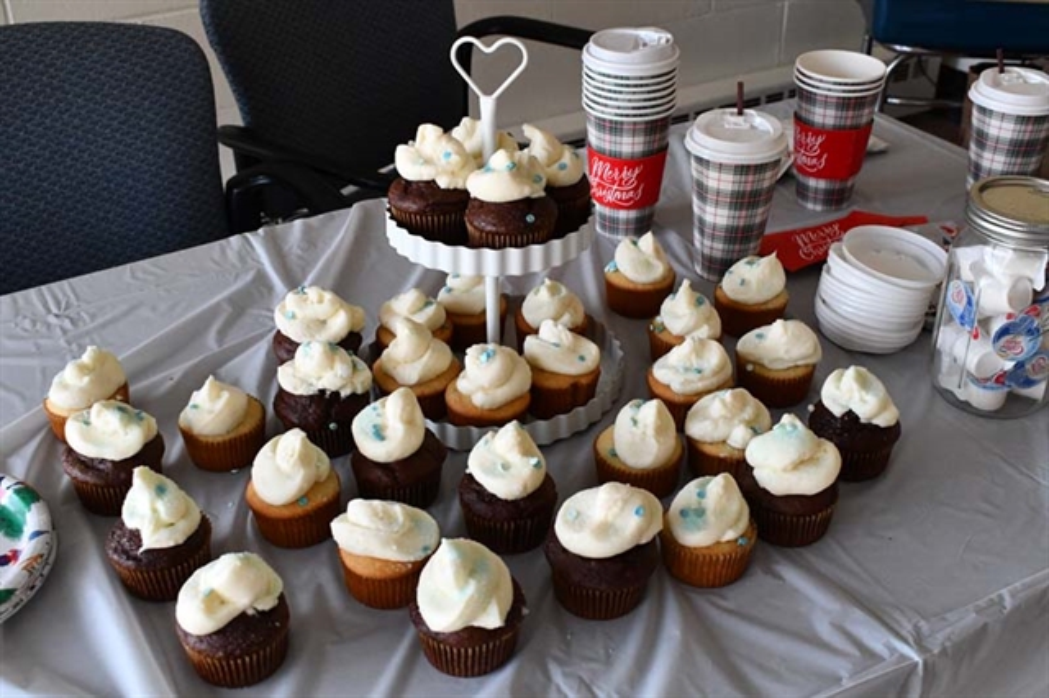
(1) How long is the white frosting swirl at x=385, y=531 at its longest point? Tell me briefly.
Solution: Around 69 millimetres, longest side.
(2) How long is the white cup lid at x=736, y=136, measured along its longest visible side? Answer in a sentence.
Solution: I'd put the white cup lid at x=736, y=136 at 83 millimetres.
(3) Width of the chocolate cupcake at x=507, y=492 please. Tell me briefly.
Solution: About 63 millimetres.
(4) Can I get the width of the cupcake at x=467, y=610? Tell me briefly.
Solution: Somewhere near 68 millimetres.
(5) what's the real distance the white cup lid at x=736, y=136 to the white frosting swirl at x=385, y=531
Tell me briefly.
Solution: Looks like 525 millimetres.
